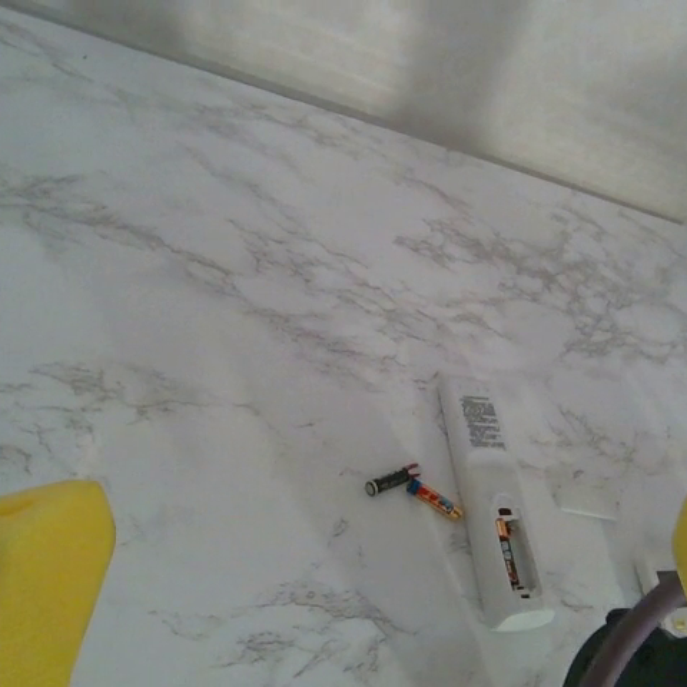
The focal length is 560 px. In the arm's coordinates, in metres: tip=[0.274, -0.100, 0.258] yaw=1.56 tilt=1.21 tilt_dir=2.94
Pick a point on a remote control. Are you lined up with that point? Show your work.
Remote control: pixel (475, 430)
Going straight down, the gripper lands at: (163, 667)
Offset right in the image ≈ 0.182 m
Offset up in the image ≈ 0.168 m
Image right, in the arm's axes = (cos(yaw), sin(yaw)) = (cos(1.56), sin(1.56)) = (0.011, 1.000)
Image up, in the arm's axes = (-sin(yaw), cos(yaw)) = (-1.000, 0.011)
Move = offset right * image right + offset up * image up = 0.182 * (0.011, 1.000) + 0.168 * (-1.000, 0.011) = (-0.166, 0.184) m
Target = tip + move = (0.274, -0.100) + (-0.166, 0.184) = (0.108, 0.084) m
Distance to move = sqrt((-0.166)^2 + 0.184^2) = 0.248 m
Lined up (within 0.02 m)? 0.248 >= 0.02, so no
